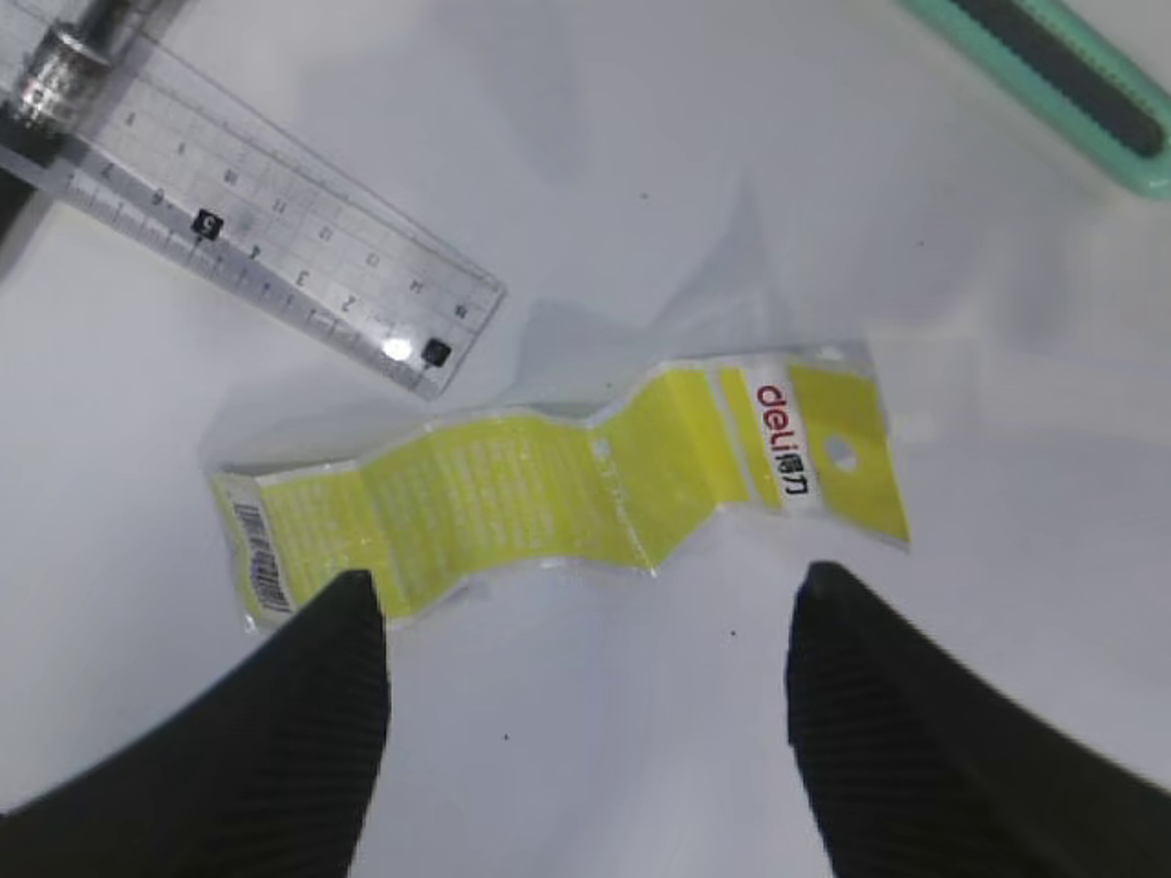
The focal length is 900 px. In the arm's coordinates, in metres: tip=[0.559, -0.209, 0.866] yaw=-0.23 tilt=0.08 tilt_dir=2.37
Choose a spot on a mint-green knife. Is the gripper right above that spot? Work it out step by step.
Mint-green knife: at (1071, 94)
Where the gripper would land: (596, 430)
Offset right in the picture ≈ 0.086 m
Offset up in the picture ≈ 0.060 m
Picture right, in the arm's axes = (cos(yaw), sin(yaw)) = (cos(-0.23), sin(-0.23)) = (0.974, -0.228)
Picture up, in the arm's axes = (-sin(yaw), cos(yaw)) = (0.228, 0.974)
Move = offset right · picture right + offset up · picture up = 0.086 · (0.974, -0.228) + 0.060 · (0.228, 0.974) = (0.097, 0.039) m
Target = tip + move = (0.559, -0.209) + (0.097, 0.039) = (0.656, -0.170) m
Distance to move = √(0.097² + 0.039²) = 0.105 m
Lined up (within 0.02 m)? 0.105 ≥ 0.02, so no
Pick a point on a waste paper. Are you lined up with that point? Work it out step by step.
Waste paper: at (569, 483)
Where the gripper would land: (596, 430)
Offset right in the picture ≈ -0.005 m
Offset up in the picture ≈ -0.014 m
Picture right, in the arm's axes = (cos(yaw), sin(yaw)) = (cos(-0.23), sin(-0.23)) = (0.974, -0.228)
Picture up, in the arm's axes = (-sin(yaw), cos(yaw)) = (0.228, 0.974)
Move = offset right · picture right + offset up · picture up = -0.005 · (0.974, -0.228) + (-0.014) · (0.228, 0.974) = (-0.008, -0.012) m
Target = tip + move = (0.559, -0.209) + (-0.008, -0.012) = (0.551, -0.221) m
Distance to move = √((-0.008)² + (-0.012)²) = 0.014 m
Lined up (within 0.02 m)? 0.014 < 0.02, so yes
